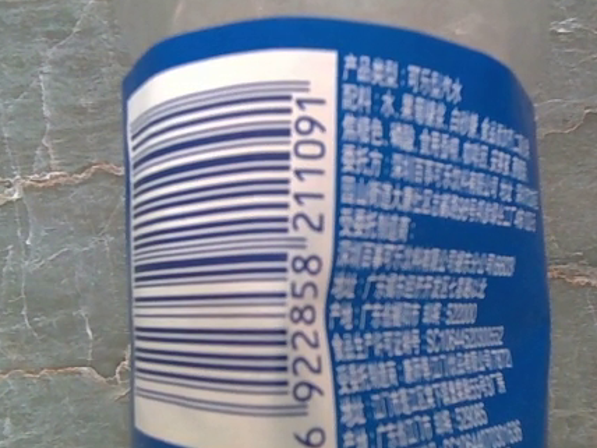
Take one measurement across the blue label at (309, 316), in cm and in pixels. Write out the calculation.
Physical span ≈ 4.9 cm
Endpoints: (132, 320), (549, 311)
Apparent span = √((549 − 132)² + (320 − 311)²) = 417 px
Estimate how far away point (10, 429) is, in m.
0.107
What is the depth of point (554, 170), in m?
0.113
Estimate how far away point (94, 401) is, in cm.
10.8
